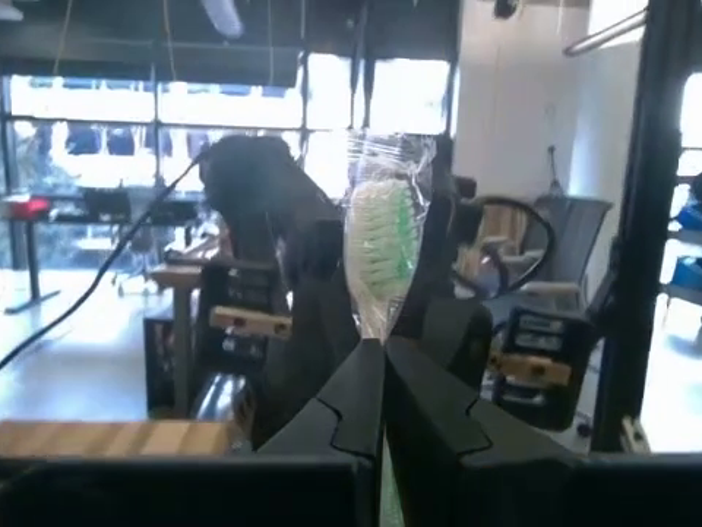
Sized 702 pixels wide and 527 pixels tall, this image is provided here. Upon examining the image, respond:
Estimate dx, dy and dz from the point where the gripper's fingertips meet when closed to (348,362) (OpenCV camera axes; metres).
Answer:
(-0.009, -0.001, -0.020)

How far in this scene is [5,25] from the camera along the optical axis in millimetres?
3894

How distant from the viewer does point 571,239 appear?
235.9cm

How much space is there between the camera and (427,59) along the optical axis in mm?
3917

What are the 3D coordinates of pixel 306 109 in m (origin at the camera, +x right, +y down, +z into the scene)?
(-0.368, -1.262, 3.879)

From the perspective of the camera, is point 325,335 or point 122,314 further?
point 122,314

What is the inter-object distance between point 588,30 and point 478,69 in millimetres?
902

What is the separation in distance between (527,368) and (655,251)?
333mm

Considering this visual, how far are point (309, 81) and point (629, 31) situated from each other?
2525 millimetres

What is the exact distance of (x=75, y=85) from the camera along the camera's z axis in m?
3.954

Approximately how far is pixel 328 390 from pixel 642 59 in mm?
519

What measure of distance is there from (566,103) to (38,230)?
448.1cm

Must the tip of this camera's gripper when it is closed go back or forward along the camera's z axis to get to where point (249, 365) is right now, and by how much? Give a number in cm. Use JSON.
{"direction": "forward", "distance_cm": 12.7}

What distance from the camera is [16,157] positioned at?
157.54 inches

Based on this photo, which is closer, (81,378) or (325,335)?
(325,335)

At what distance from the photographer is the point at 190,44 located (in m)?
3.930

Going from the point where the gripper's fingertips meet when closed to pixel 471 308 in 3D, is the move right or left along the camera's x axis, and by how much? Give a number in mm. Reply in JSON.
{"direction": "right", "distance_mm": 43}

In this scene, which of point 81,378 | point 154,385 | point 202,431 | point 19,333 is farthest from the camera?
point 19,333

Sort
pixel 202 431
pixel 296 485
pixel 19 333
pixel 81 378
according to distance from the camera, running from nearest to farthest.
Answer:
1. pixel 296 485
2. pixel 202 431
3. pixel 81 378
4. pixel 19 333

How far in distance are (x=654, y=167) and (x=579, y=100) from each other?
3.887m

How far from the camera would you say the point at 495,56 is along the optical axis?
3.804 meters

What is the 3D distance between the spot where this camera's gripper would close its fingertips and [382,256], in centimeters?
2.5

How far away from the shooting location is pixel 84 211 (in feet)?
12.562

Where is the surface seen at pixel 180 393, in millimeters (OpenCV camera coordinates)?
(-702, 533, 1926)

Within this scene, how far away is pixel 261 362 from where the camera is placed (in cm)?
23.4

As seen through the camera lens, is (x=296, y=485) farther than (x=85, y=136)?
No

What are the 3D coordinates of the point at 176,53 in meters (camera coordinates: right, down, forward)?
(-1.469, -1.761, 3.941)
